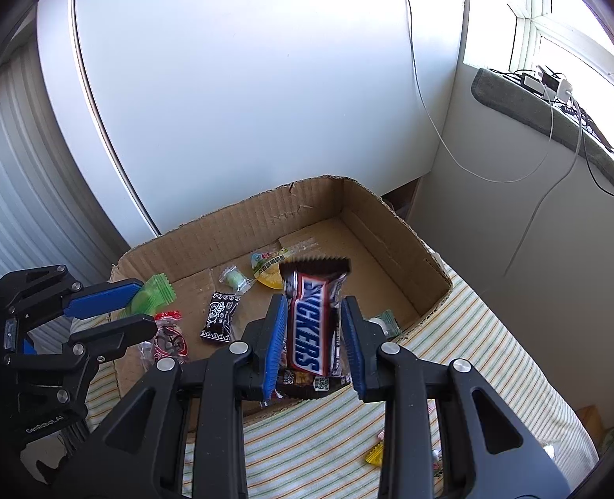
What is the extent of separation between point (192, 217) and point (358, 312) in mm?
260

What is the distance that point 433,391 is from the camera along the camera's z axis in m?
0.063

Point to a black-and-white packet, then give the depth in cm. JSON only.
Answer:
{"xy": [219, 317], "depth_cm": 19.6}

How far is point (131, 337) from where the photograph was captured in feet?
0.314

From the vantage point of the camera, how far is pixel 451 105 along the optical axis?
40.4cm

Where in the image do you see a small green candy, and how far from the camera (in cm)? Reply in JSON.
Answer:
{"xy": [234, 278], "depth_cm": 22.1}

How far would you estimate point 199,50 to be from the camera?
15.2 cm

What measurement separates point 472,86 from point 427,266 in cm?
45.4

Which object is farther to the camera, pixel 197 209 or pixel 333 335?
pixel 197 209

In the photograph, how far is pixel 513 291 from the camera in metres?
0.429

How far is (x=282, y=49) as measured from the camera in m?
0.194

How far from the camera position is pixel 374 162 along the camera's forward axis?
418mm

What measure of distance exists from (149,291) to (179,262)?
0.375ft

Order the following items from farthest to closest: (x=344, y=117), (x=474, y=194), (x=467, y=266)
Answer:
(x=467, y=266) → (x=474, y=194) → (x=344, y=117)

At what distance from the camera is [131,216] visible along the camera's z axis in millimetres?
223

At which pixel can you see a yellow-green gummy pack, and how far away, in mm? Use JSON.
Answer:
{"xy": [270, 268], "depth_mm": 222}

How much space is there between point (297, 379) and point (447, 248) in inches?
25.74

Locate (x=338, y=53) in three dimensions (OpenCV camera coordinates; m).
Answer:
(0.039, -0.245, 0.227)

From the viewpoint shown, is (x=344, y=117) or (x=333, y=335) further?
(x=344, y=117)

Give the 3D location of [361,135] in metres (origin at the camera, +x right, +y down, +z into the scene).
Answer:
(0.087, -0.183, 0.351)
